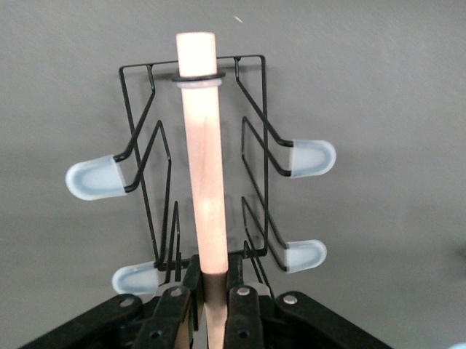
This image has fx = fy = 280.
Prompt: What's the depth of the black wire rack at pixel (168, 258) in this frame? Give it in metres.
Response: Around 0.285 metres

